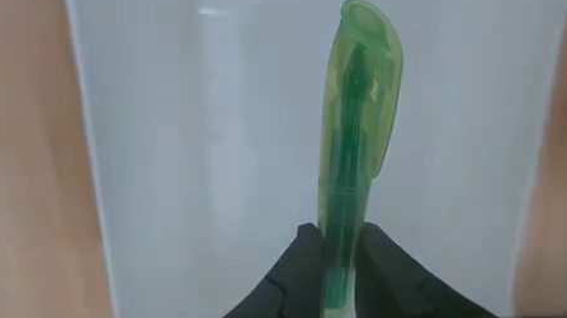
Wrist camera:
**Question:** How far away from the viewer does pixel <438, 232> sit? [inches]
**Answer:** approximately 8.2 in

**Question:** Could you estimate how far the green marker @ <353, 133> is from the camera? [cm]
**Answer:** approximately 8.3 cm

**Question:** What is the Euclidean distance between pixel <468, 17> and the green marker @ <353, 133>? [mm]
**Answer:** approximately 130 mm

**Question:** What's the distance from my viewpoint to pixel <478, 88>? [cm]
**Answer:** approximately 18.8 cm

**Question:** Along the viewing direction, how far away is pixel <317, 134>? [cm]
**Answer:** approximately 18.9 cm

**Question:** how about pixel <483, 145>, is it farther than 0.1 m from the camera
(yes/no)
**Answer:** yes

